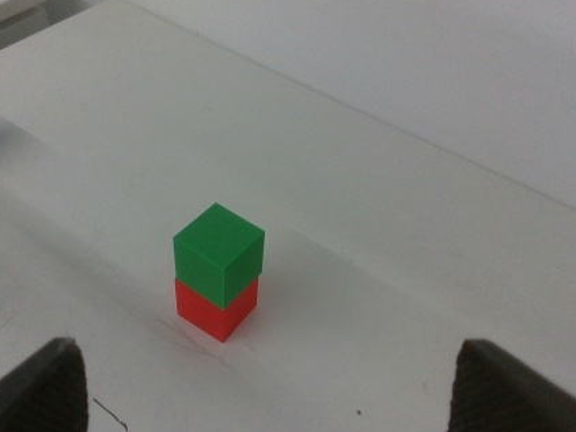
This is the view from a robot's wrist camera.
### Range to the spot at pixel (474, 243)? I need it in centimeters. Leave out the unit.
61.9

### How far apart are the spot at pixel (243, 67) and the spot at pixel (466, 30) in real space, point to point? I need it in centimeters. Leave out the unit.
28.7

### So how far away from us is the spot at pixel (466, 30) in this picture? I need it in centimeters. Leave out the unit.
62.1

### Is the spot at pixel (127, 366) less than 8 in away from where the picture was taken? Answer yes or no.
No

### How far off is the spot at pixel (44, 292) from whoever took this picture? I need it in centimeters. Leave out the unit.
52.9

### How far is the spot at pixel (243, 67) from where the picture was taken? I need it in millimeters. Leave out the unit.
791

